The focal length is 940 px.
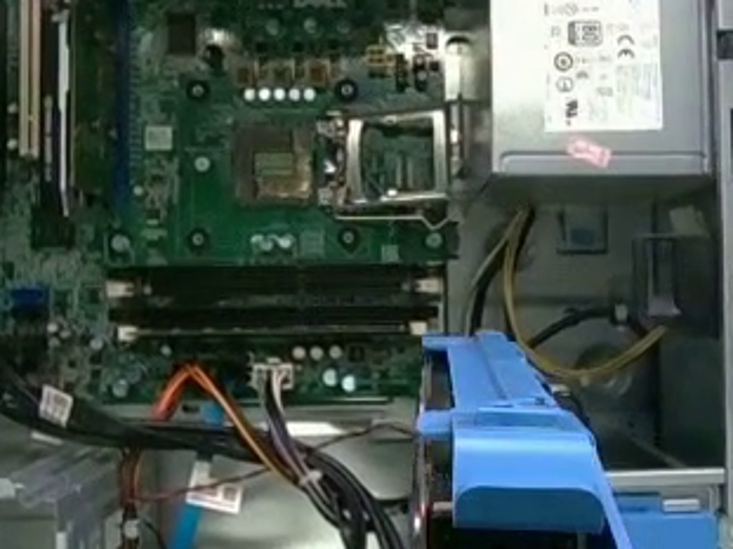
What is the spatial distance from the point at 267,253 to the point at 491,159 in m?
0.172

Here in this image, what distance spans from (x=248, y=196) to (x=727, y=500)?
0.881 ft

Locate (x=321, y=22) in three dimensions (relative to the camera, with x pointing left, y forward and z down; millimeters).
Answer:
(22, 477, -128)

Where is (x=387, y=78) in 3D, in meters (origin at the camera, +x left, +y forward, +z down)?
(-0.011, 0.474, -0.099)

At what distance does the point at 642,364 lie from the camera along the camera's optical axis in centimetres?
47.1

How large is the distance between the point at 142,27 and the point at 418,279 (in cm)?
18.9

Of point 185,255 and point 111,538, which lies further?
point 185,255

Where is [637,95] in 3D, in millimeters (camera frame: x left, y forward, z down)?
(-98, 330, -64)

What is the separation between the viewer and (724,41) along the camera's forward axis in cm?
32.2

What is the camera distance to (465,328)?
469 millimetres

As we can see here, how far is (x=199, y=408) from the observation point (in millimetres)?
440

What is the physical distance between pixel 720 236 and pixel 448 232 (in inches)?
6.87

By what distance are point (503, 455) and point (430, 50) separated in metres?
0.385

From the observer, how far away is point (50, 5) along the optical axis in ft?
1.560

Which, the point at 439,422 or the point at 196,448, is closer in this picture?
the point at 439,422

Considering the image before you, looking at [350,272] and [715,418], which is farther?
[350,272]

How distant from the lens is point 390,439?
0.478 m

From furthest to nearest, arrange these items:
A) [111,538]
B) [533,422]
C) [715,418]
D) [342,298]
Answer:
[342,298] → [111,538] → [715,418] → [533,422]

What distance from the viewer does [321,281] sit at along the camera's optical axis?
46.5 centimetres

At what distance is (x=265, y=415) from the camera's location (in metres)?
0.427

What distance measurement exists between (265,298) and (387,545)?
0.137m

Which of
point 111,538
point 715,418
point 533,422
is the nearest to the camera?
point 533,422

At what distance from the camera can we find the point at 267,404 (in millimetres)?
432
